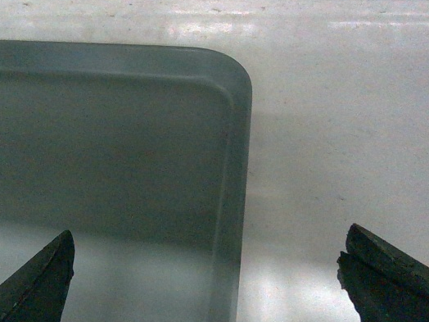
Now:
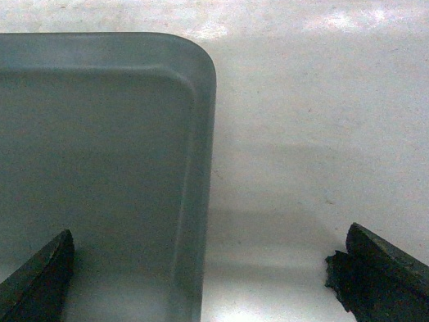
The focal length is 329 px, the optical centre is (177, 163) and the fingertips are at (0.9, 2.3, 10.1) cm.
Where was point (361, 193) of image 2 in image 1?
[369, 193]
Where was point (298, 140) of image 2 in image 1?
[318, 146]
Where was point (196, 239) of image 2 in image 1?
[233, 223]
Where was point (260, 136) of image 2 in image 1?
[286, 141]
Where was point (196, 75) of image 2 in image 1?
[234, 86]
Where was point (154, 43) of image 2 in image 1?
[198, 57]
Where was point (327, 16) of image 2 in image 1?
[349, 35]
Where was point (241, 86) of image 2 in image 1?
[270, 96]
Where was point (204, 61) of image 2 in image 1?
[242, 74]
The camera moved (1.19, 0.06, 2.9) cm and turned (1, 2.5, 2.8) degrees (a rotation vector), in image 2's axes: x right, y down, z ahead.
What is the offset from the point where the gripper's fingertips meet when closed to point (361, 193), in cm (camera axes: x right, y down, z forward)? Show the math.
Same point in image 1: (369, 193)
Lens distortion: small
With the camera's turn undone = (369, 193) rotated by (-1, -2.5, -2.8) degrees = (352, 189)
Parallax in x = 352 - 361 = -9 px, too small to triangulate
Depth by eye ≈ 11.6 cm
Right of the camera = (x - centre x) * depth / focal length = (361 - 177) * 11.6 / 329 = 6.5 cm
Down from the camera = (y - centre y) * depth / focal length = (193 - 163) * 11.6 / 329 = 1.1 cm
From the fingertips = (right, down, depth) - fingertips = (6.5, 1.1, 11.6) - (0.9, 2.3, 10.1) = (5.6, -1.2, 1.5) cm
If I closed now, would that point be between the fingertips? no
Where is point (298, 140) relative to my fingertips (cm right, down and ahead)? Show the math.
Same point in image 1: (318, 146)
Lens distortion: small
With the camera's turn undone = (318, 146) rotated by (-1, -2.5, -2.8) degrees = (300, 146)
Parallax in y = 146 - 140 = 6 px, too small to triangulate
Depth by eye ≈ 13.4 cm
Right of the camera = (x - centre x) * depth / focal length = (298 - 177) * 13.4 / 329 = 4.9 cm
Down from the camera = (y - centre y) * depth / focal length = (140 - 163) * 13.4 / 329 = -0.9 cm
From the fingertips = (right, down, depth) - fingertips = (4.9, -0.9, 13.4) - (0.9, 2.3, 10.1) = (4.0, -3.2, 3.3) cm
If I closed now, would that point be between the fingertips? no
